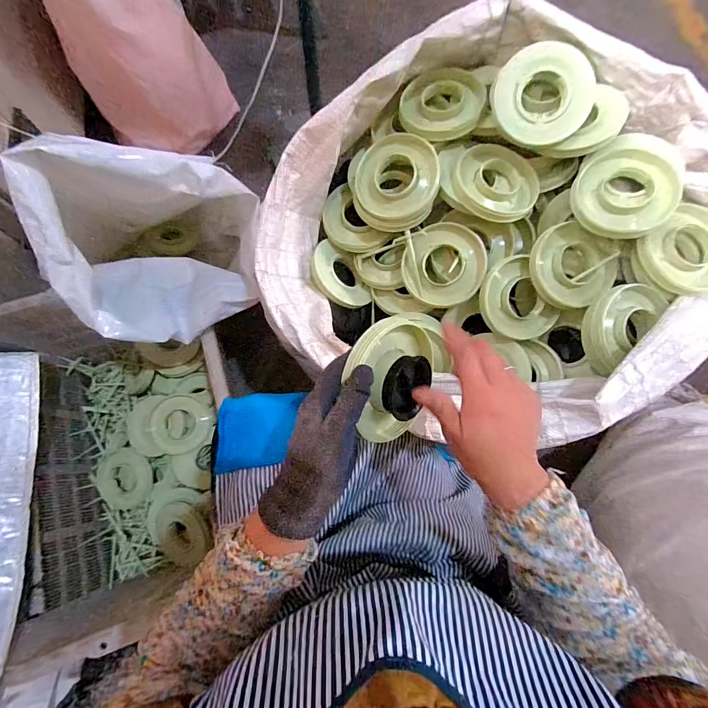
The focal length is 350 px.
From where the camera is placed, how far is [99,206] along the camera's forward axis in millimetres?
788

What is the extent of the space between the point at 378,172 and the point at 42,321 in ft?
2.587

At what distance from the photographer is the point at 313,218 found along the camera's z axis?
2.001 feet

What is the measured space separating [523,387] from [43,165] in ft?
2.945

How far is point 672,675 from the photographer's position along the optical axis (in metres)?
0.261

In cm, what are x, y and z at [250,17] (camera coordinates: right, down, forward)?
(-41.3, -134.9, 141.4)

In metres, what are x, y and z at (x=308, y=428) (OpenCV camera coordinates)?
(-0.038, 0.062, 0.296)

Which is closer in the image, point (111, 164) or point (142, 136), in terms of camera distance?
point (111, 164)

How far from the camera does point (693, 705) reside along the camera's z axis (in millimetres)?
235

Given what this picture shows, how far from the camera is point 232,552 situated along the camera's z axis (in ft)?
0.939

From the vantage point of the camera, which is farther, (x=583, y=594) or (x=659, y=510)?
(x=659, y=510)

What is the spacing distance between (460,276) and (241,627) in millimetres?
515

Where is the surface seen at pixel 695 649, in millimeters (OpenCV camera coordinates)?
(352, 305, 364)

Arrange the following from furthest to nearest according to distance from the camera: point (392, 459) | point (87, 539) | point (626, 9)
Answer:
point (626, 9)
point (87, 539)
point (392, 459)

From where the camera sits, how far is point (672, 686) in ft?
0.819

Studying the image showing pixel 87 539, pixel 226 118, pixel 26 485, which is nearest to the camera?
pixel 26 485

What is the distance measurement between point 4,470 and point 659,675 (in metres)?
0.929

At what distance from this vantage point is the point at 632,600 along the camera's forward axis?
29.4cm

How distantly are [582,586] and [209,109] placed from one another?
1.347 m

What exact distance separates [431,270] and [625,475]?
20.09 inches

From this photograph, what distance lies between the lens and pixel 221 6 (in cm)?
136.3

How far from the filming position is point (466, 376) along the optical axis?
0.298m

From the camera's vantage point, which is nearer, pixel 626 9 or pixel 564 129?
pixel 564 129
